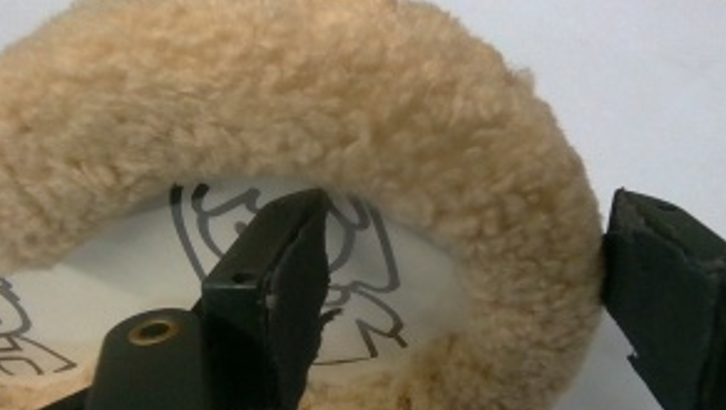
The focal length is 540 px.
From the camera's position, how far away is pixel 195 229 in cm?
10.3

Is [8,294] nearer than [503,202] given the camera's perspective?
No

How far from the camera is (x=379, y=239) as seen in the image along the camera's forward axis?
0.320 feet

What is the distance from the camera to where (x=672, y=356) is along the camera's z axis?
7.3cm

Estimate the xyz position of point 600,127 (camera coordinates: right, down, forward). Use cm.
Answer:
(9.7, -3.2, 21.3)

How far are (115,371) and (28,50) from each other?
4.8cm

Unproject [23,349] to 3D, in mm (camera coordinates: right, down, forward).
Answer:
(-77, 33, 130)

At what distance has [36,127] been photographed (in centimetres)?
8.2

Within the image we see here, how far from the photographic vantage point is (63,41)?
7.8 centimetres

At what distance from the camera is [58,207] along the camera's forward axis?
0.090 m

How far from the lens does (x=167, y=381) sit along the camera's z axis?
0.202 ft

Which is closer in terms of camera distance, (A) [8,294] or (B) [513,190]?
(B) [513,190]

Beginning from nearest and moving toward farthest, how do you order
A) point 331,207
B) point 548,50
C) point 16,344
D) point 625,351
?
point 331,207, point 16,344, point 625,351, point 548,50

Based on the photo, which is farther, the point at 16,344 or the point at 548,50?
the point at 548,50

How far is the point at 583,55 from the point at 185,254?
0.203 meters

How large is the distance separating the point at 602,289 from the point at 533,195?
0.084 feet

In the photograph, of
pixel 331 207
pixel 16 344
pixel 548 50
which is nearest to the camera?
pixel 331 207

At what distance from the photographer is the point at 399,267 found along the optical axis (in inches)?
3.96

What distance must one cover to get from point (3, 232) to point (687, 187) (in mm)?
203

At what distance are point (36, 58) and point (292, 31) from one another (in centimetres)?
3.6

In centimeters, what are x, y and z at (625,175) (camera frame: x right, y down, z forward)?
(10.0, -1.1, 19.8)

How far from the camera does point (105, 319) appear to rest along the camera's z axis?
12.7cm
